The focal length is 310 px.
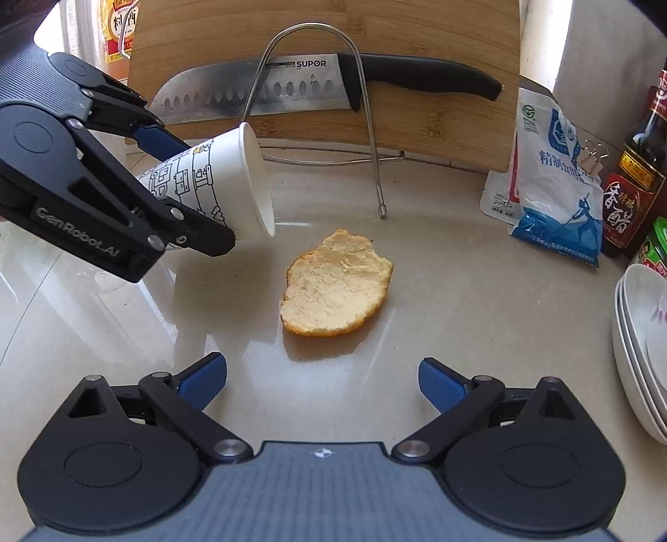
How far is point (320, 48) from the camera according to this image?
0.607 feet

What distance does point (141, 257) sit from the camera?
9.4cm

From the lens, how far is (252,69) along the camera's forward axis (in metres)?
0.19

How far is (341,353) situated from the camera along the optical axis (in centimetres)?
17.1

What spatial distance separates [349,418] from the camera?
147 mm

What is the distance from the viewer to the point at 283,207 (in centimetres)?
25.5

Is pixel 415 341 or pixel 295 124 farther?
pixel 295 124

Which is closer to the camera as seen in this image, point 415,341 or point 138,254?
point 138,254

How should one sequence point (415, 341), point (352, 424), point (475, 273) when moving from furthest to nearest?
point (475, 273), point (415, 341), point (352, 424)

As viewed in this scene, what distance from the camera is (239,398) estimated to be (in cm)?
15.0

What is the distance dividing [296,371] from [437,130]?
0.688 feet

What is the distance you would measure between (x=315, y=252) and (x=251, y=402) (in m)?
0.10

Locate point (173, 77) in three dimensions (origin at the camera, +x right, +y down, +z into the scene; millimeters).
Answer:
(-126, -176, 195)

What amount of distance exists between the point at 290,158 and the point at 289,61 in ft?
0.41

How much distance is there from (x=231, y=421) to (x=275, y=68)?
240mm

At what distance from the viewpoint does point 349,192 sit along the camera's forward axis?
275 millimetres

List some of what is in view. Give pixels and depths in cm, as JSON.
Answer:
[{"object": "countertop", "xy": [480, 317], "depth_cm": 19.1}, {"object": "printed paper cup", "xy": [217, 188], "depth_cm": 14.2}, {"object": "orange peel", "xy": [336, 286], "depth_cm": 18.2}]

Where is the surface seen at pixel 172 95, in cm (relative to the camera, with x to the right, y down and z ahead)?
(-12.8, -16.2, 20.3)
